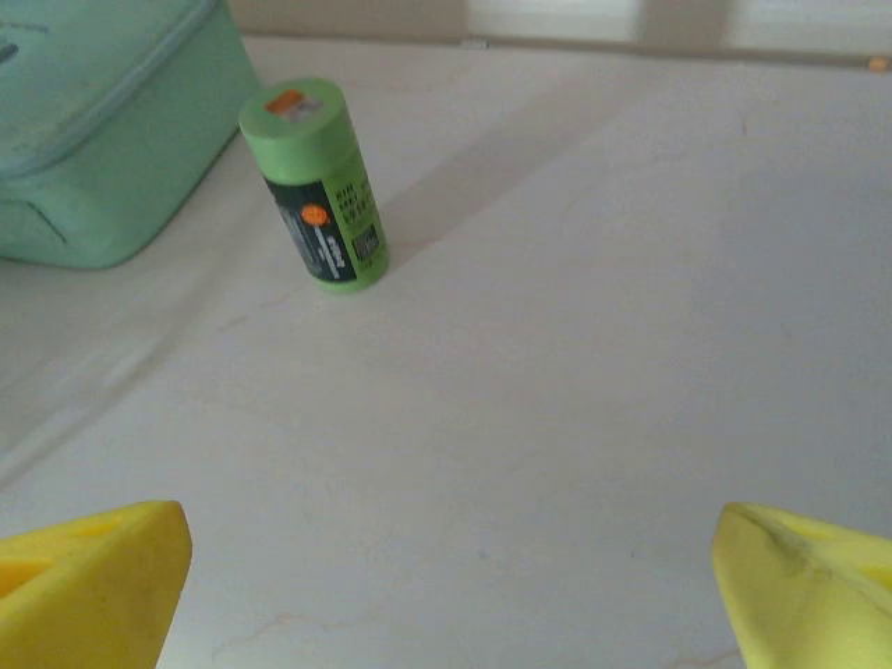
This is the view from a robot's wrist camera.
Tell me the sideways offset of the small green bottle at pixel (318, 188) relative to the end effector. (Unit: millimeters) Left by 63 mm
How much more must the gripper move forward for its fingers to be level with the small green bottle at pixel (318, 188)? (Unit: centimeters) 19.4 cm
